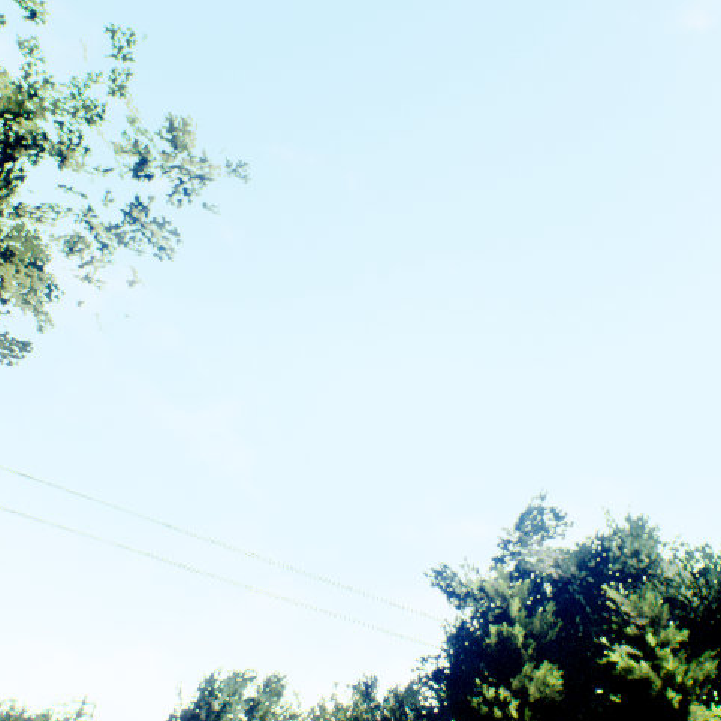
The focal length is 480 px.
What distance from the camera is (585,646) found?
14.7 m

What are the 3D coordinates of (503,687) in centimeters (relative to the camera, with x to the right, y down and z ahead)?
(366, 827, 1176)

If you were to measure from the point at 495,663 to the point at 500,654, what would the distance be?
266 mm

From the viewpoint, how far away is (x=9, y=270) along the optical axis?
1166 cm

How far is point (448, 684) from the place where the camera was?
651 inches

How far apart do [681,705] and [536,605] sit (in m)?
8.22

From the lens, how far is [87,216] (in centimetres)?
1333

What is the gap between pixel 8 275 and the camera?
11.6m

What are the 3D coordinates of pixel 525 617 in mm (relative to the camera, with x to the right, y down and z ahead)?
(4859, 7457, 13512)

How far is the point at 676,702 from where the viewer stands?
353 inches

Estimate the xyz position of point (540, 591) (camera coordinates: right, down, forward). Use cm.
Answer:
(667, 847, 1702)

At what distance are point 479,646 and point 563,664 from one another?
375cm

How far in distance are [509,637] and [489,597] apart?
7.23ft

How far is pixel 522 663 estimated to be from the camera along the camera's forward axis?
12184 mm

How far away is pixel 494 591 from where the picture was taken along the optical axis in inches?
540

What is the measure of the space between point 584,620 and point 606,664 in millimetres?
4957

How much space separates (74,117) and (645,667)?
18.2 m

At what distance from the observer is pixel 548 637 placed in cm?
1273
